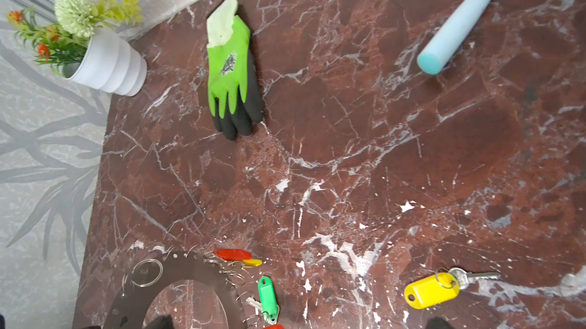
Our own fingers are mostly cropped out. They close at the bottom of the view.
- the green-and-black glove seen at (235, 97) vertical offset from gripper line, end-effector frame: Up by 2.3 centimeters
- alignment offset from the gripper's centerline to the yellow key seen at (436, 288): Right by 13.2 centimeters; down by 9.9 centimeters
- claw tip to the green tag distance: 24.1 centimeters
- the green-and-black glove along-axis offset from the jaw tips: 33.8 centimeters
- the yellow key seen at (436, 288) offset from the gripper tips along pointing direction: 10.5 centimeters
